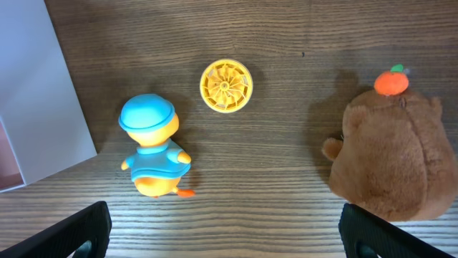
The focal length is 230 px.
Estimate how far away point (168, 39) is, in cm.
24.6
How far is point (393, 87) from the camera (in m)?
0.191
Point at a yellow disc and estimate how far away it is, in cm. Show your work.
Pixel: (226, 81)
Edge pixels: (226, 59), (226, 112)
Size in pixels = 112 − 59 = 53 px
True size ≈ 5.1 cm
Depth = focal length × true size / size in pixels = 230 × 5.1 / 53 = 22.1 cm
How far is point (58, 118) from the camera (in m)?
0.232
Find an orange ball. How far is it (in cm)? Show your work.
Pixel: (391, 82)
Edge pixels: (391, 72), (391, 94)
Size in pixels = 94 − 72 = 22 px
True size ≈ 1.9 cm
Depth = focal length × true size / size in pixels = 230 × 1.9 / 22 = 19.9 cm
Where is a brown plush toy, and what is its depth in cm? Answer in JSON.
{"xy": [393, 176], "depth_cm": 17.2}
